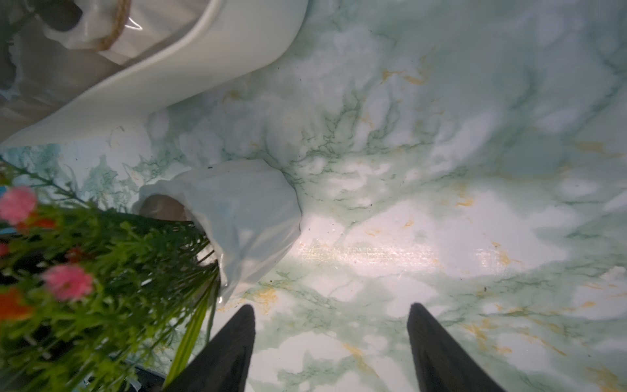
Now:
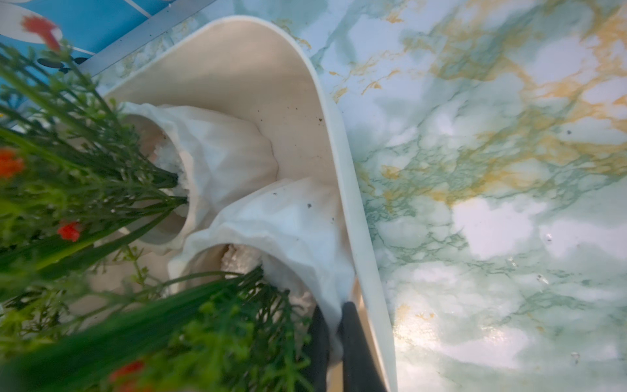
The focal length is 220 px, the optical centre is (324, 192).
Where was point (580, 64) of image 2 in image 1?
out of view
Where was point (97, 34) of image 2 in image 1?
out of view
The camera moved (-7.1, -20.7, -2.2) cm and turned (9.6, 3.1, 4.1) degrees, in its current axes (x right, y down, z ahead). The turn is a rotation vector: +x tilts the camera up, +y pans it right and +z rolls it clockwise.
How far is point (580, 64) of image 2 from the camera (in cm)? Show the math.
Same point in image 1: out of view, so can't triangulate
Estimated depth ≈ 12.9 cm
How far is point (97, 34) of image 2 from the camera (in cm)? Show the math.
Same point in image 1: out of view, so can't triangulate
Estimated depth ≈ 24.8 cm
